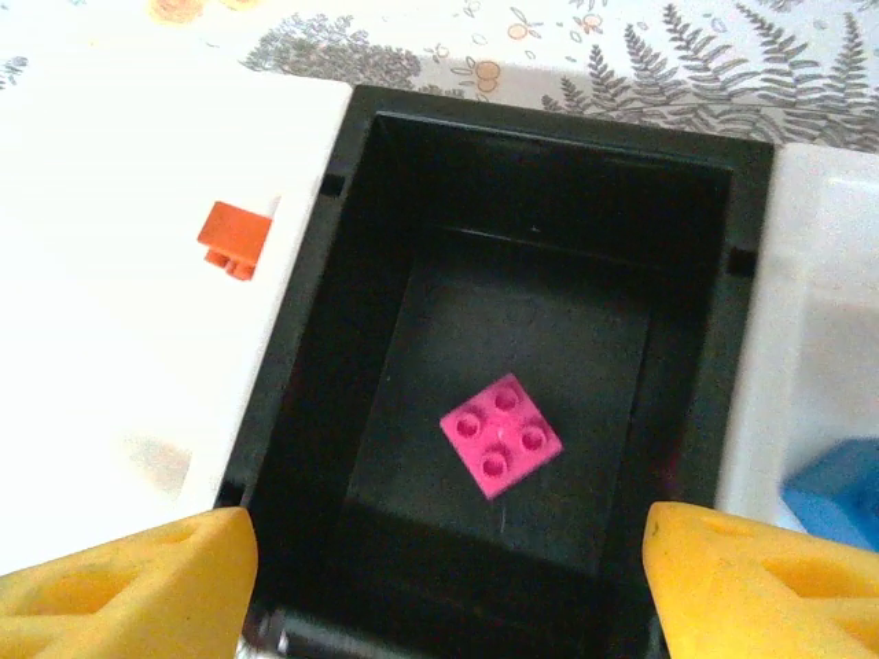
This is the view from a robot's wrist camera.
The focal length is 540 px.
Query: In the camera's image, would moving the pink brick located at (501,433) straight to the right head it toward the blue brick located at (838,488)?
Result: yes
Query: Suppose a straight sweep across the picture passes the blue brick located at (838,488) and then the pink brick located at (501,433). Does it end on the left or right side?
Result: left
